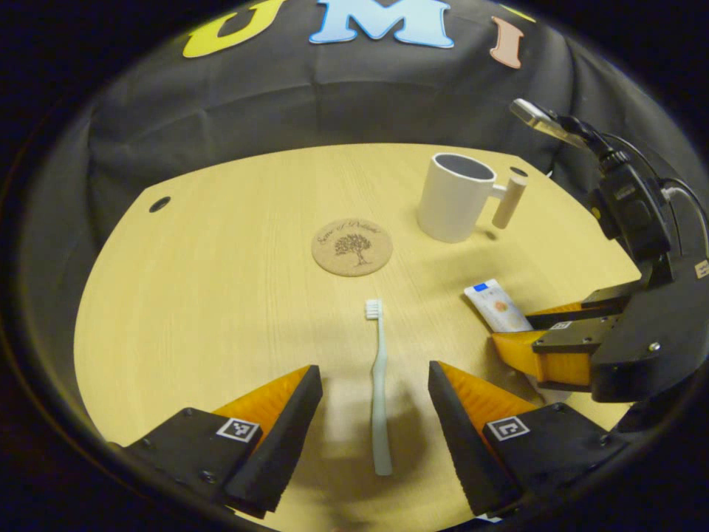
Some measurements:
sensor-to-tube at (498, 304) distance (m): 0.21
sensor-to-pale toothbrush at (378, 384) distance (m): 0.17
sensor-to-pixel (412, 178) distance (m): 0.42
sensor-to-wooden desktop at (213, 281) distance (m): 0.25
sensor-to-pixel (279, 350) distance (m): 0.20
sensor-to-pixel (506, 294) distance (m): 0.21
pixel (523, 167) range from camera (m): 0.56
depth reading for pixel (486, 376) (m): 0.17
